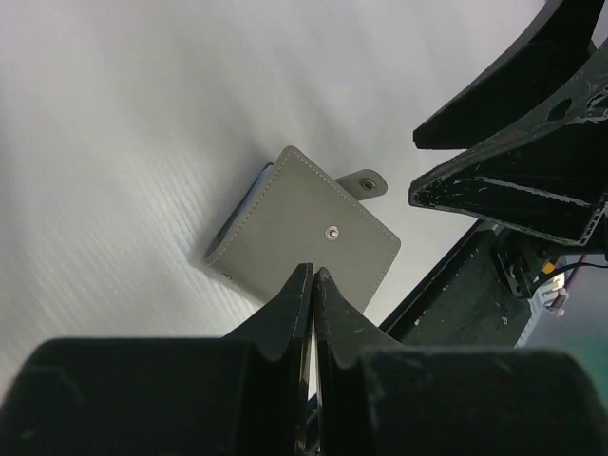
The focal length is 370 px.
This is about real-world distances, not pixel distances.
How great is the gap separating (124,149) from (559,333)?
50.5cm

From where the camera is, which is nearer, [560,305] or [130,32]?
[130,32]

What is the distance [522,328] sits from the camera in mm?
389

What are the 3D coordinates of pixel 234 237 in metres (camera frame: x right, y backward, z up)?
(-0.038, -0.191, -0.004)

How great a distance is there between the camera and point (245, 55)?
22.8 centimetres

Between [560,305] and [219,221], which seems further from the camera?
[560,305]

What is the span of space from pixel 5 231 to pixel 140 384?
0.17 meters

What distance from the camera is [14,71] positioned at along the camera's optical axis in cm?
16.0

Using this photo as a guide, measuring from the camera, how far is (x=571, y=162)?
0.15 m

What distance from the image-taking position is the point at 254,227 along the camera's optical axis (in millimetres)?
193

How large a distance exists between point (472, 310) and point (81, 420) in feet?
1.18

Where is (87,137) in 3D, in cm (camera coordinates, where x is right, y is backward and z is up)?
(-10.5, -17.4, 4.3)

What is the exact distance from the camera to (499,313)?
364 mm

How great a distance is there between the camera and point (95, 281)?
171 millimetres

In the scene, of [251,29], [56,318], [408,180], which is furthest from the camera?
[408,180]

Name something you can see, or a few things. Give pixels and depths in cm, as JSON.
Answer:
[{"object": "card holder", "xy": [304, 229], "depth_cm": 20.9}]

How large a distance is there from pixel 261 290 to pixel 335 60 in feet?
0.58

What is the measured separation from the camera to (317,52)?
26.3 cm
